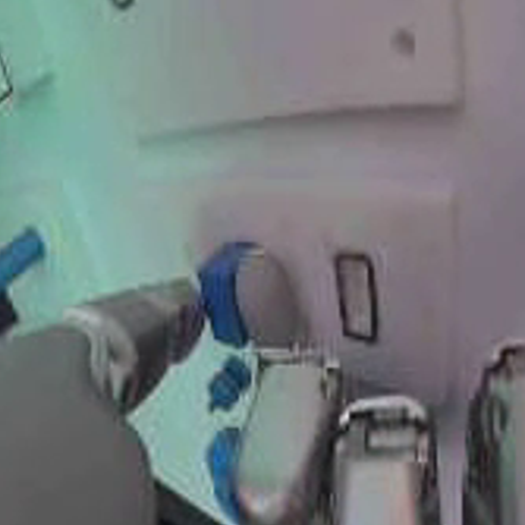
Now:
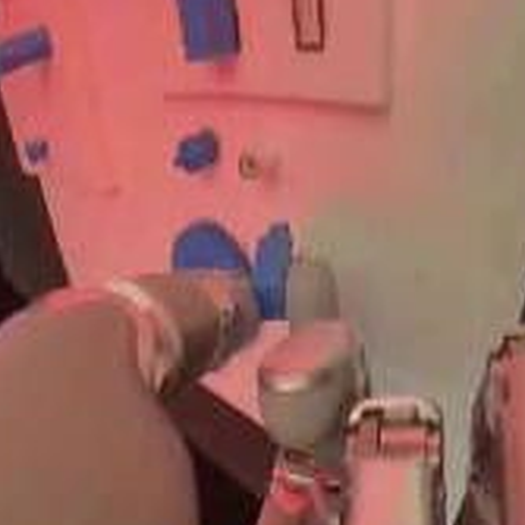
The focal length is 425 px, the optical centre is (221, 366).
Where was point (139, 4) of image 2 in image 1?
[146, 240]
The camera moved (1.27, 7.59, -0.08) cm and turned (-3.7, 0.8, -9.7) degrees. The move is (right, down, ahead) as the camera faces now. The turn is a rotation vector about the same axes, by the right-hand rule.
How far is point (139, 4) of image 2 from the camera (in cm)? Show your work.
In image 1: (146, 240)
Lens distortion: too large to triangulate
Depth ≈ 16.6 cm
